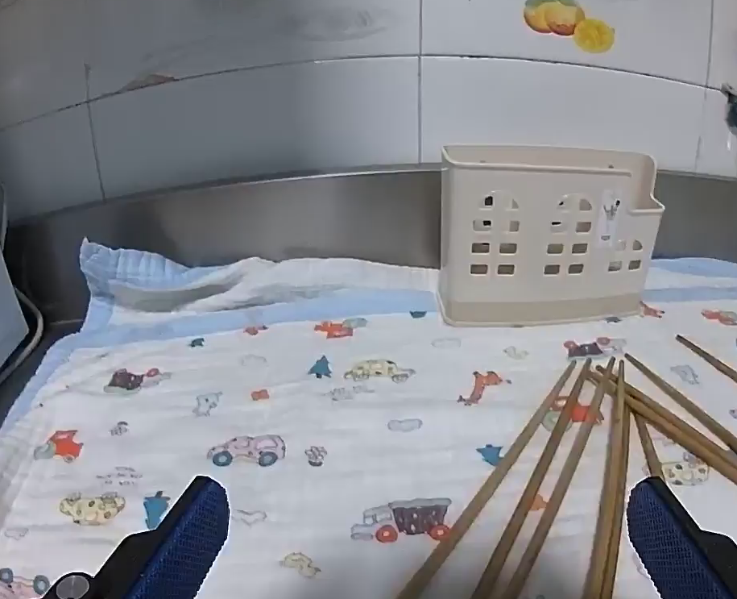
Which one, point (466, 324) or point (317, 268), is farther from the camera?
point (317, 268)

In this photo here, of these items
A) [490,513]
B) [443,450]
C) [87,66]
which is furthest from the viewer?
[87,66]

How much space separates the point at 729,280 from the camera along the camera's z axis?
475mm

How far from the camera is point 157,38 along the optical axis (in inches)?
15.51

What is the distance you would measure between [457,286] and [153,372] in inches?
10.30

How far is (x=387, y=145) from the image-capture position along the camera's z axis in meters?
0.463

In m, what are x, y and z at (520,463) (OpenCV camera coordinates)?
(0.090, 0.098, 0.275)

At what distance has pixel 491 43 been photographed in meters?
0.417

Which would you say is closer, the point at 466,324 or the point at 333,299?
the point at 466,324

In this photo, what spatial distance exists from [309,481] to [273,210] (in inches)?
10.55

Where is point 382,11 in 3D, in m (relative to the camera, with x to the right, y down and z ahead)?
(0.006, -0.264, 0.401)

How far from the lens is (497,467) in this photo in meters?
0.274

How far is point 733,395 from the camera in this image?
0.305 metres

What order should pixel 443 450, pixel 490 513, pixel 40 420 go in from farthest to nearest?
pixel 40 420
pixel 443 450
pixel 490 513

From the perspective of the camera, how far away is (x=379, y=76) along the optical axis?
1.415 ft

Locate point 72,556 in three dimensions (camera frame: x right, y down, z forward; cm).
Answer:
(-17.8, 14.1, 22.3)

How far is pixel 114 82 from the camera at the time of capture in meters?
0.409

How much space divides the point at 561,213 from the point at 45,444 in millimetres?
432

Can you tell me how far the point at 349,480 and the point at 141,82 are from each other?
40.4 cm

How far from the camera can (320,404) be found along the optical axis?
33.6cm

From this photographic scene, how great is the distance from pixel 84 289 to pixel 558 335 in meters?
0.482

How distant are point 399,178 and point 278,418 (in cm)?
24.3

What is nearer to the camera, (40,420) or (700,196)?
(40,420)
